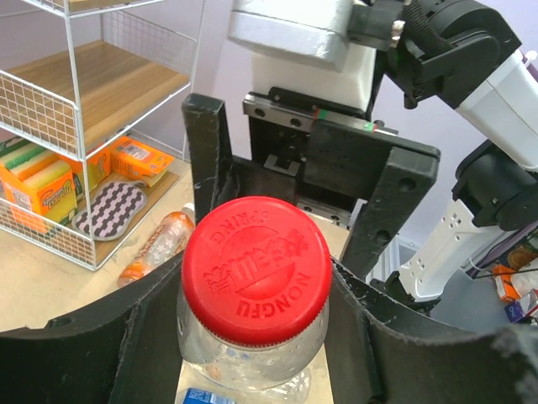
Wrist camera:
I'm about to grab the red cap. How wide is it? Around 1.7 inches, I'd say.
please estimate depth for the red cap That's 3.7 inches.
